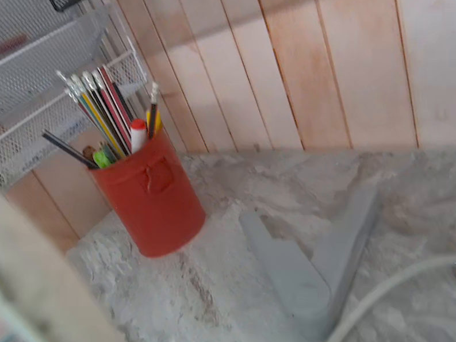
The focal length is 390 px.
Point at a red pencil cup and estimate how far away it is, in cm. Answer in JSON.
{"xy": [144, 184], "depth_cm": 39.6}
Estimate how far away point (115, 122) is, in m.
0.419
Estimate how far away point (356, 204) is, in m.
0.323
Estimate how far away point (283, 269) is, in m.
0.292
